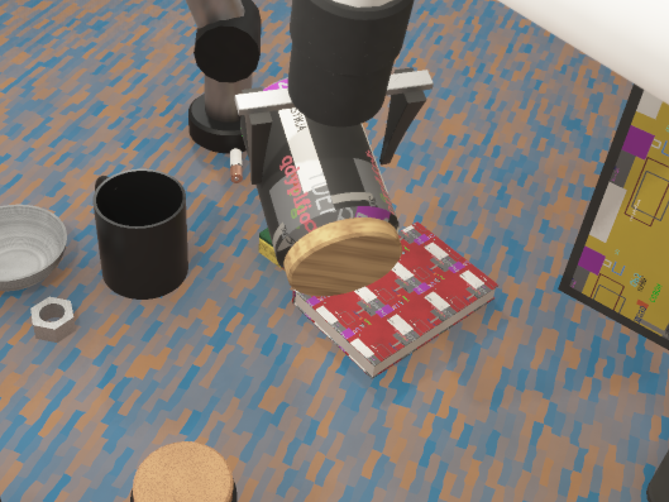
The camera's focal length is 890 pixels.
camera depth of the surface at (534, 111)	122.3 centimetres.
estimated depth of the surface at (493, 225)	104.3 centimetres.
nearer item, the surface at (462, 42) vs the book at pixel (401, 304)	The book at pixel (401, 304).
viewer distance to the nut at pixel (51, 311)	87.8 centimetres.
